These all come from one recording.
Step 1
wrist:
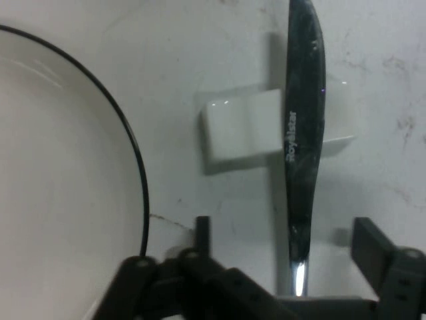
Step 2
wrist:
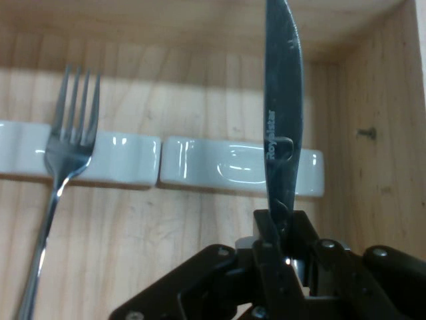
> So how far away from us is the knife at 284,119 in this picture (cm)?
16.9 cm
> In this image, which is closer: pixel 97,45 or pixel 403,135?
pixel 403,135
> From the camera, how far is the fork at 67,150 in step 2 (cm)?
25.7 cm
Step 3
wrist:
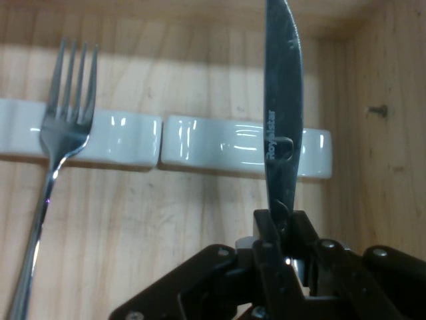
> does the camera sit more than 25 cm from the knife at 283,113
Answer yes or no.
no
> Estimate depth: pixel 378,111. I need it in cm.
25.1 cm
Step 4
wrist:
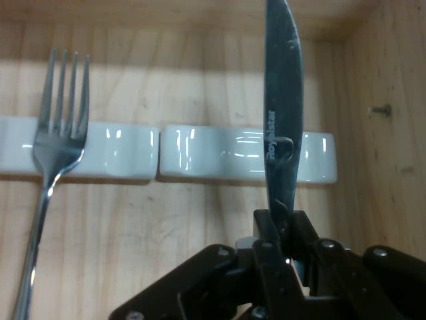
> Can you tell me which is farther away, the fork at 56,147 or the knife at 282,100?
the fork
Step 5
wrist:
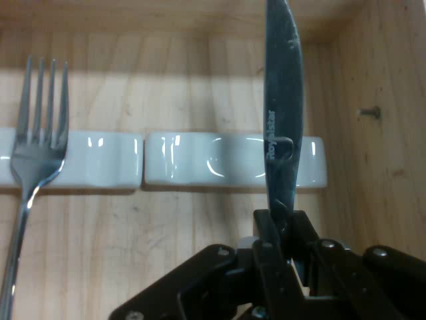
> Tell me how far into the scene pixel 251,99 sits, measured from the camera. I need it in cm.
27.4 cm
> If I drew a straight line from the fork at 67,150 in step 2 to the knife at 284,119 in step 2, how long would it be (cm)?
15.0 cm
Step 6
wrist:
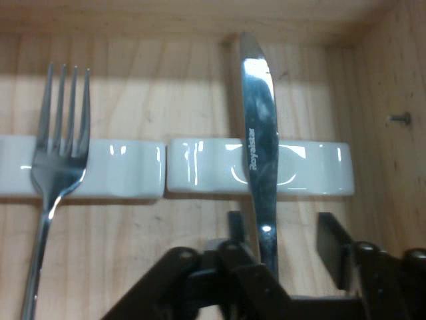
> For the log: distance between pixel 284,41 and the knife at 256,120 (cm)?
6.6 cm
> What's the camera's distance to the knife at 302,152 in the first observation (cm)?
19.2 cm
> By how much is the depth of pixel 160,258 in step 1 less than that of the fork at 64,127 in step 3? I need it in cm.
4.1 cm
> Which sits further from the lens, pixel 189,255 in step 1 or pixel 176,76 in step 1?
pixel 176,76 in step 1
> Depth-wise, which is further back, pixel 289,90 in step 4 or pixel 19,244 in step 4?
pixel 19,244 in step 4
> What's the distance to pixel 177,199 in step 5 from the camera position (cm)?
24.8 cm
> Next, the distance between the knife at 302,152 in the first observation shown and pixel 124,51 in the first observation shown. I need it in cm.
10.6 cm
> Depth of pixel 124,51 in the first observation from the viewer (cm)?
21.3 cm
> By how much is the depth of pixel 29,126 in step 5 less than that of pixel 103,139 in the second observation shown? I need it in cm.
3.5 cm
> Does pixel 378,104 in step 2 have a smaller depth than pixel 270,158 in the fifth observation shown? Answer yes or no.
no
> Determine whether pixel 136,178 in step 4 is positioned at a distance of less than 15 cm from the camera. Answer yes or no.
no
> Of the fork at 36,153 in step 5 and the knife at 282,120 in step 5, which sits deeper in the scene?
the fork
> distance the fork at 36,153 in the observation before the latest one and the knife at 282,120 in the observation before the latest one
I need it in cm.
13.8 cm
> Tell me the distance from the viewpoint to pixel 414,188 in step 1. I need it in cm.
20.7 cm
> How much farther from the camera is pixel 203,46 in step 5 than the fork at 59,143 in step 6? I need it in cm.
5.3 cm
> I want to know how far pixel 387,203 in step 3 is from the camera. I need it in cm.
24.3 cm
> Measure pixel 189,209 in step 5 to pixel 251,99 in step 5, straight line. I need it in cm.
8.6 cm
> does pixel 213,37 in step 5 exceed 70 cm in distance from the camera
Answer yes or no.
no
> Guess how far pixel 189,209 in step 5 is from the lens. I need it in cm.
24.8 cm
